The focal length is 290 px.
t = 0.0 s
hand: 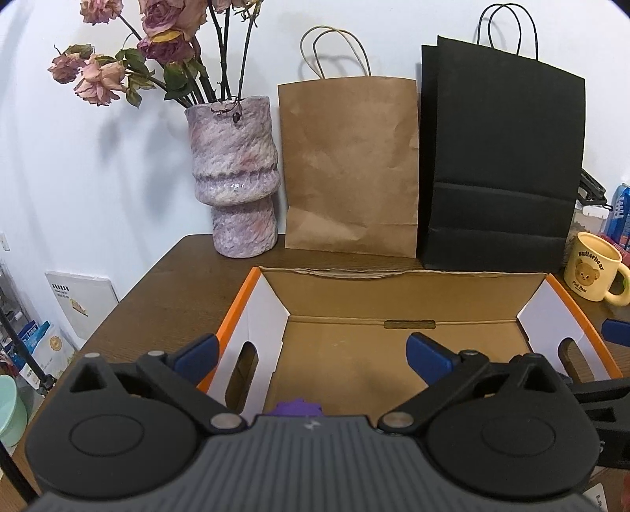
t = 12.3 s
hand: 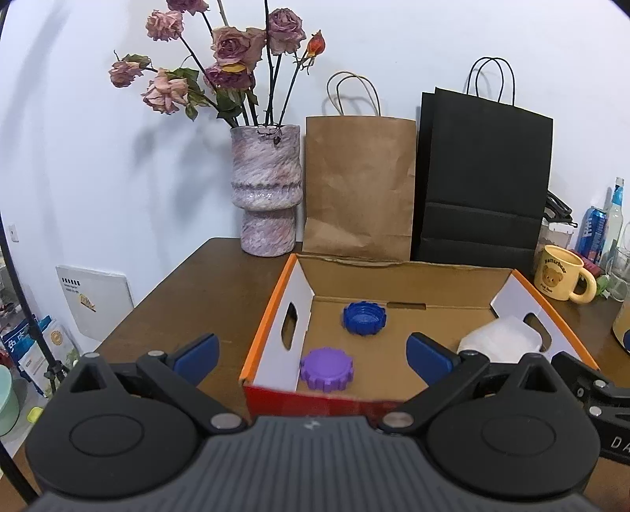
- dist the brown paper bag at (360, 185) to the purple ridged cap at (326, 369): 0.35 m
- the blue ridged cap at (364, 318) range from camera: 0.34 m
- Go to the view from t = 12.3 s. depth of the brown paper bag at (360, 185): 0.51 m
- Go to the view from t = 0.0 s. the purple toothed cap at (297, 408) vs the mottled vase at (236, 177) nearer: the purple toothed cap
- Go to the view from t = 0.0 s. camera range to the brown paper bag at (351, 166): 0.40 m
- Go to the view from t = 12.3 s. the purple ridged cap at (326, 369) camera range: 0.27 m
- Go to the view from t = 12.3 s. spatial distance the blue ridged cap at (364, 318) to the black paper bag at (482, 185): 0.32 m
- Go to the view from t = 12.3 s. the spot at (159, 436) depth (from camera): 0.05 m
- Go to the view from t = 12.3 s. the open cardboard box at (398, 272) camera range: 0.38 m
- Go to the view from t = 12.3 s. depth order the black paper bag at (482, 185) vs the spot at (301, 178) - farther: the spot at (301, 178)
